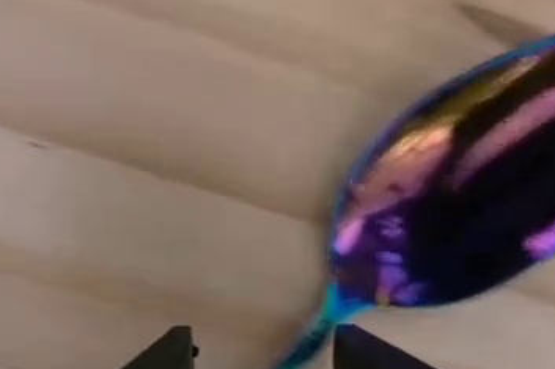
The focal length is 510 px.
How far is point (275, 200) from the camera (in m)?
0.125
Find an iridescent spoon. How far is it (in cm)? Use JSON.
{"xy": [505, 167], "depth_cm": 9.7}
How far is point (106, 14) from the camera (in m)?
0.114
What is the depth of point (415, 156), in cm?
10.4
